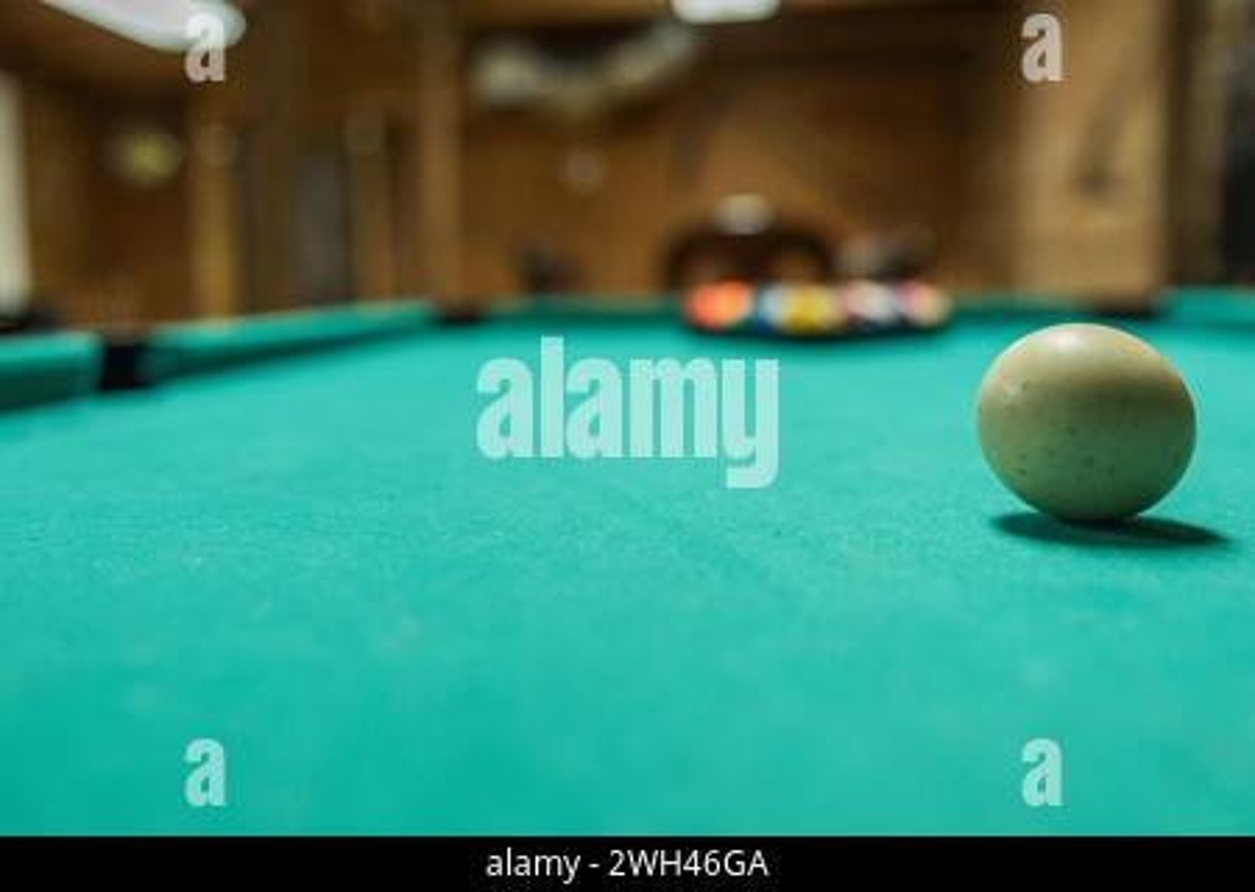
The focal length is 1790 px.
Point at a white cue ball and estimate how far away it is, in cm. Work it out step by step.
Location: (1086, 422)
Endpoints: (980, 391), (1192, 452)
Apparent size = √((1192 − 980)² + (452 − 391)²) = 221 px
Physical size ≈ 5.7 cm
Depth = focal length × physical size ÷ apparent size = 1790 × 5.7 ÷ 221 = 46.2 cm
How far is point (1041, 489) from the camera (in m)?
0.465
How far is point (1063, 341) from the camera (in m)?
0.471
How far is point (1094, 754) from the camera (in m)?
0.319
